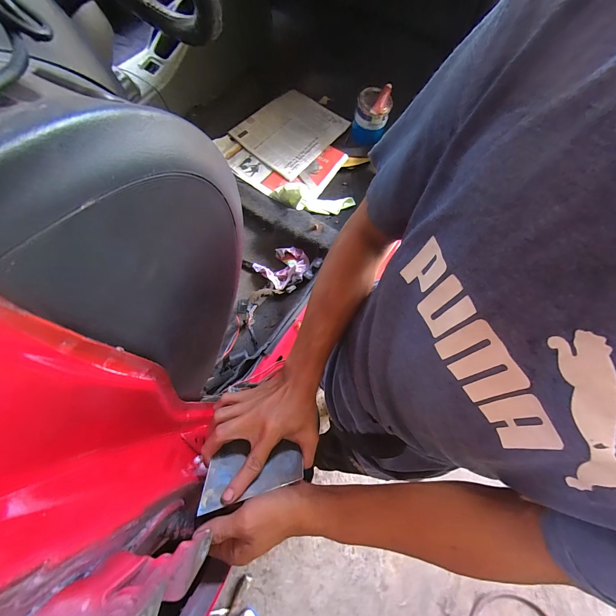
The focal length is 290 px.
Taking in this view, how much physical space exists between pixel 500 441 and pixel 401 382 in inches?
3.59

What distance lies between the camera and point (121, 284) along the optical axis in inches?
6.78

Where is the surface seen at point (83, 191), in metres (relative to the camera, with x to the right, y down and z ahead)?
(-0.104, -0.054, 0.132)

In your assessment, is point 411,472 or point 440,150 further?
point 411,472

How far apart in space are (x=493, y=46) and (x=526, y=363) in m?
0.196

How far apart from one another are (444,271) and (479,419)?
0.121 metres

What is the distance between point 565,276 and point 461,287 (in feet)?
0.206

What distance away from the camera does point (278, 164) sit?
942 millimetres

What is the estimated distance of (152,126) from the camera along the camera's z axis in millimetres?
158

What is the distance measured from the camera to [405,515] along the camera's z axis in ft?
0.888

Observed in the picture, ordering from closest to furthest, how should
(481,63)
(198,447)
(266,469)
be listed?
(481,63) → (266,469) → (198,447)

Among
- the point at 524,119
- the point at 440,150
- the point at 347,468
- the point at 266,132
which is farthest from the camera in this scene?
the point at 266,132

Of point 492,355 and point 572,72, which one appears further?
point 492,355

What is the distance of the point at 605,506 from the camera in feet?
0.548

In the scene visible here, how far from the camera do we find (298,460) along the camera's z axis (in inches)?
12.59

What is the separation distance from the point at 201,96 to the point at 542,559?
1112 millimetres

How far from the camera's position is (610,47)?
0.134 metres

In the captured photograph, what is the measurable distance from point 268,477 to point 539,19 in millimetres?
395

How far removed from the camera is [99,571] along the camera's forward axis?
6.74 inches

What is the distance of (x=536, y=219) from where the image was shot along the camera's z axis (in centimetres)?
15.7

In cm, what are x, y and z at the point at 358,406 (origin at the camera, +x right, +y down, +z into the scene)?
(6.9, 13.4, 39.1)

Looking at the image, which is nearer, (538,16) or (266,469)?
(538,16)

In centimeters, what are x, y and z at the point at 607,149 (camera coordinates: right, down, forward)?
(13.6, -7.2, 13.0)
